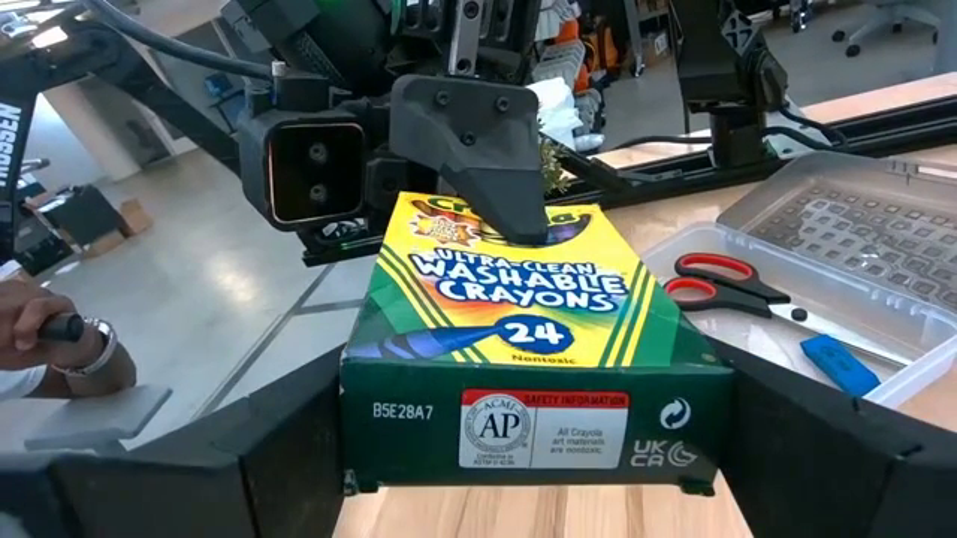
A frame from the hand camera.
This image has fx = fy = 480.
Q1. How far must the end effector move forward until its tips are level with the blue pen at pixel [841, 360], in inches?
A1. Roughly 6.9 inches

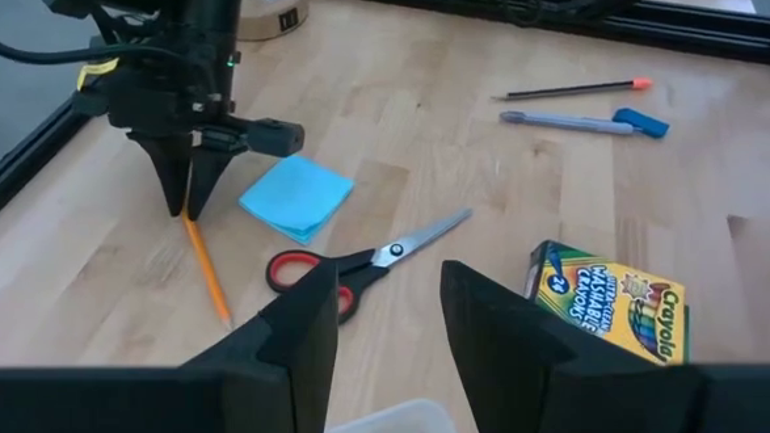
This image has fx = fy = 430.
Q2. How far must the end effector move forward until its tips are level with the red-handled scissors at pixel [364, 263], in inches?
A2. Roughly 8.3 inches

